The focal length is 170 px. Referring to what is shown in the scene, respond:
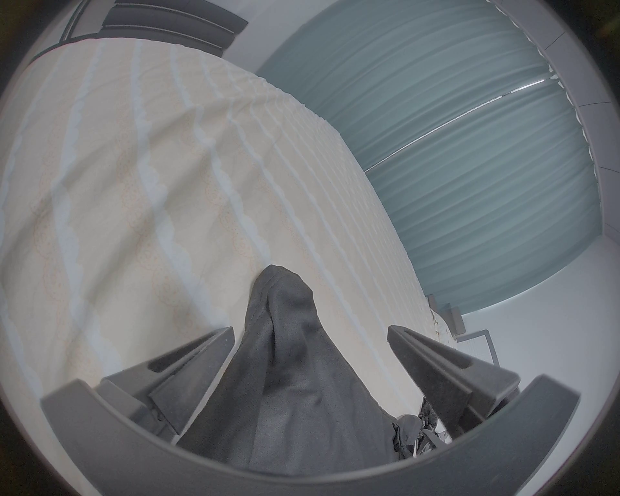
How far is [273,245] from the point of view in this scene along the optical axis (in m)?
0.18

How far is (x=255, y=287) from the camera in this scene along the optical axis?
0.14 m

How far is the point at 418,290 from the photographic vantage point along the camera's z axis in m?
0.90

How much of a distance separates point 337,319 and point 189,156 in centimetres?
25.2

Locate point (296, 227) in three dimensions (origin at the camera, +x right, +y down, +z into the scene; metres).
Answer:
(-0.017, -0.028, 0.223)

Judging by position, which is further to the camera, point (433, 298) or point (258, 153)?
point (433, 298)

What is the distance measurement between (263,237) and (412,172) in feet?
4.55

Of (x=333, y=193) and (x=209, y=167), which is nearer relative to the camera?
(x=209, y=167)

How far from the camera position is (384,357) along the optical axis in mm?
267

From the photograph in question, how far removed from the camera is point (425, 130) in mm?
933

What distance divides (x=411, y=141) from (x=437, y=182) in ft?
1.21

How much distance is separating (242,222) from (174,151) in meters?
0.10

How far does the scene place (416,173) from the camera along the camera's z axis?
43.25 inches

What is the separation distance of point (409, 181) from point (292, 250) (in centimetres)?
134.8

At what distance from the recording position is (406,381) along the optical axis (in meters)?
0.31

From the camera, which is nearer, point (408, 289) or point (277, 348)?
point (277, 348)

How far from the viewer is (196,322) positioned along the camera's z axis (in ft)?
0.31

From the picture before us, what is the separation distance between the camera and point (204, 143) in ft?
0.48

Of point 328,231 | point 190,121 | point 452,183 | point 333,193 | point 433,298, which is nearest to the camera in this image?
point 190,121

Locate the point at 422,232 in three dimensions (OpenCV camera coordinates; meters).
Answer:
(0.942, -0.128, 1.232)

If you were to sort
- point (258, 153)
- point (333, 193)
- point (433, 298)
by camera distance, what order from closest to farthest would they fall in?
point (258, 153)
point (333, 193)
point (433, 298)

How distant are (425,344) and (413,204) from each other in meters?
1.43

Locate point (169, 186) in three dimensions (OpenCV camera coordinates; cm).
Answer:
(-11.2, -4.9, 10.5)
